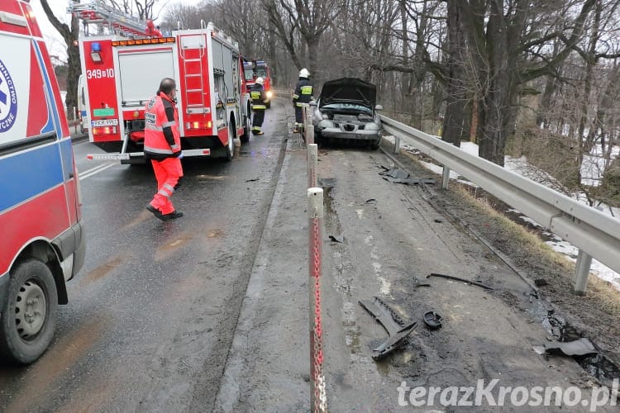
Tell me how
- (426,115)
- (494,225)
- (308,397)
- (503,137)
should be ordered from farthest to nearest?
1. (426,115)
2. (503,137)
3. (494,225)
4. (308,397)

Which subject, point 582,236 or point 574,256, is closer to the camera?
point 582,236

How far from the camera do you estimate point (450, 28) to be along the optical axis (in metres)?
14.6

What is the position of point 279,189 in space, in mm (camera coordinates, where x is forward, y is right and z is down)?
(7816, -514, -289)

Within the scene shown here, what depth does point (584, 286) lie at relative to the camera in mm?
4078

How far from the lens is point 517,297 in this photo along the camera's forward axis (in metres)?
4.03

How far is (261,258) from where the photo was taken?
4891 mm

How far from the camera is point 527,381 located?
115 inches

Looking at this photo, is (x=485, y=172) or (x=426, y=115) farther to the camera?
(x=426, y=115)

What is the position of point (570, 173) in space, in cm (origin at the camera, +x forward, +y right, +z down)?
(1273, 724, -93)

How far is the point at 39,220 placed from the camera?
3311 millimetres

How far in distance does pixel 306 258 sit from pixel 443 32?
19.2 metres

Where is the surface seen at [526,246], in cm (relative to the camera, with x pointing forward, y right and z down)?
(528, 249, 46)

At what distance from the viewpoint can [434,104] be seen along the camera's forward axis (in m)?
26.2

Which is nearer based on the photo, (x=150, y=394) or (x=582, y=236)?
(x=150, y=394)

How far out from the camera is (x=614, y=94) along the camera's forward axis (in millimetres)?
12023

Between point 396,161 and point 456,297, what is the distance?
6.94 meters

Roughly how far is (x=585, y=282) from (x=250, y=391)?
311cm

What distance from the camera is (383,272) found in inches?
178

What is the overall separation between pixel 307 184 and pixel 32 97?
197 inches

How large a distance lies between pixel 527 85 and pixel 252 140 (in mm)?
18040

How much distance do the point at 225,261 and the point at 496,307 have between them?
2818mm

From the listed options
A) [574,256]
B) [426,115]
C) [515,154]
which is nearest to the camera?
[574,256]
